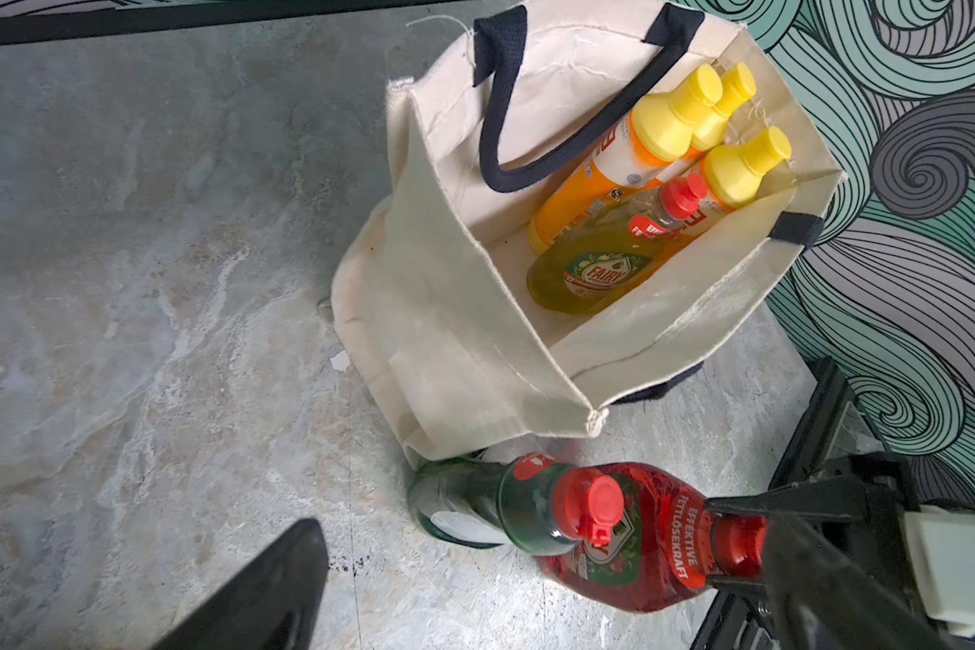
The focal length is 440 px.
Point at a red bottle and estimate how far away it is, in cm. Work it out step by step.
Location: (675, 543)
Edges: (628, 610), (687, 484)
Apparent span = sqrt((687 - 628)^2 + (610 - 484)^2) = 139 px
Physical span: about 8.9 cm
Depth = focal length * physical span / apparent span = 440 * 8.9 / 139 = 28.2 cm
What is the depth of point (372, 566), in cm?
32.1
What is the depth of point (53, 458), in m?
0.262
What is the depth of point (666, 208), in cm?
33.7
